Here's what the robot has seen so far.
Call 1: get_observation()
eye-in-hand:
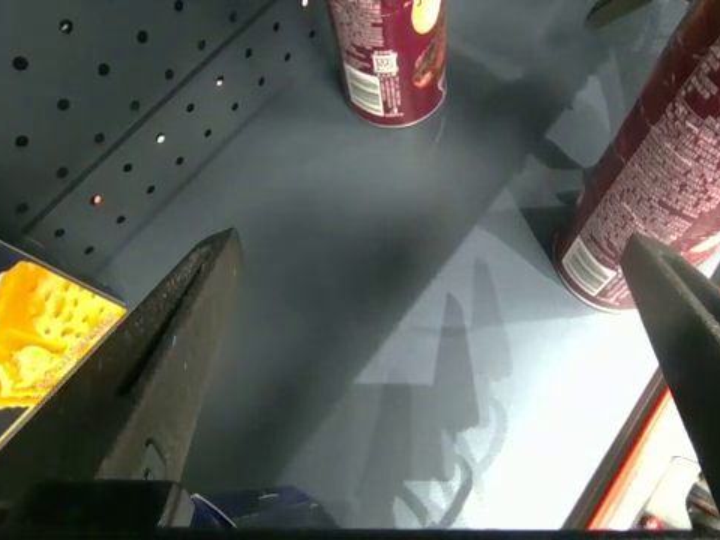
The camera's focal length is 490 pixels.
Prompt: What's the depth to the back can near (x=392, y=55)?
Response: 0.259 m or so.

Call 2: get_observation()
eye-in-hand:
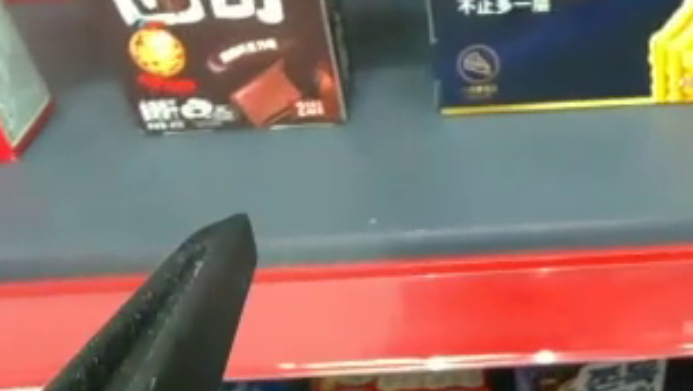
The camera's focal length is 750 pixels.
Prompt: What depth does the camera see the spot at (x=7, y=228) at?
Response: Its depth is about 0.284 m.

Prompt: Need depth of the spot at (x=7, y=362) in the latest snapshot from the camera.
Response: Roughly 0.268 m from the viewpoint.

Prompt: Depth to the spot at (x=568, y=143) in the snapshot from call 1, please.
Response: It's 0.294 m away.

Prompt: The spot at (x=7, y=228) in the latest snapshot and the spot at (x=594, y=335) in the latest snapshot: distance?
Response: About 0.207 m apart.

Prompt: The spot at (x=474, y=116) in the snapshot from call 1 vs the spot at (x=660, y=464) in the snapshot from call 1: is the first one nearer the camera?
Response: No

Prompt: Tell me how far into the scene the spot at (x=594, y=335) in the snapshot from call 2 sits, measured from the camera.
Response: 0.231 m, roughly.

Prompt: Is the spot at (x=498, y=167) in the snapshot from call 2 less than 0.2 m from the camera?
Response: No

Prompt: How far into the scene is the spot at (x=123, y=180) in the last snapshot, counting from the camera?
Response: The spot at (x=123, y=180) in the last snapshot sits about 0.296 m away.

